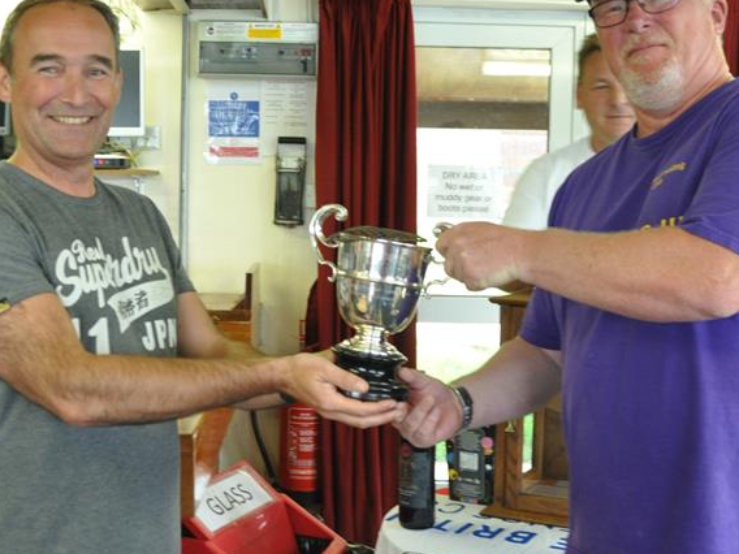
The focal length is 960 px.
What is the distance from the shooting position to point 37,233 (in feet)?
4.89

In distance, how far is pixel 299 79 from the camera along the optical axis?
186 inches

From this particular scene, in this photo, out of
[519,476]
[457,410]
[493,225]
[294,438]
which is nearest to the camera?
[493,225]

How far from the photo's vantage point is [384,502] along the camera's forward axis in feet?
15.2

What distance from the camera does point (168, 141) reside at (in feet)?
15.6

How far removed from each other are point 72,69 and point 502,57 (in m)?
3.47

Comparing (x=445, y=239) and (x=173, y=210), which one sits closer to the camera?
(x=445, y=239)

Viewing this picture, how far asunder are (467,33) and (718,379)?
3756 mm

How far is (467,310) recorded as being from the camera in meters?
4.87

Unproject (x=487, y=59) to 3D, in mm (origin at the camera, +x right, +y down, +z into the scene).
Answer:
(589, -1089, 4794)

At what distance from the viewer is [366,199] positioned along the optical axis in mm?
4589

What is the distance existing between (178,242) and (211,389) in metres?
3.31

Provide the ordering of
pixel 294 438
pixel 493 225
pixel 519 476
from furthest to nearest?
pixel 294 438
pixel 519 476
pixel 493 225

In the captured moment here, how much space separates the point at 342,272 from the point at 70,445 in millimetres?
519

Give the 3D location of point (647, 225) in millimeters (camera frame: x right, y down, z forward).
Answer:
(390, -72, 1337)

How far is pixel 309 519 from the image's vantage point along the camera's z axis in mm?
2952

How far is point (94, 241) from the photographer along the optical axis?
157 cm

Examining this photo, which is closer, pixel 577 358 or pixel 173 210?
pixel 577 358

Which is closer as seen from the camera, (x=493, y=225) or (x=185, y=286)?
(x=493, y=225)

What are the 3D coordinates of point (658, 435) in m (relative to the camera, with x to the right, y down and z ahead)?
(0.40, 0.22, 1.30)

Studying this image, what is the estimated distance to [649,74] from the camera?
1453 millimetres

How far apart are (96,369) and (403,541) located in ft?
3.66

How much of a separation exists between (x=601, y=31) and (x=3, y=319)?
102 cm
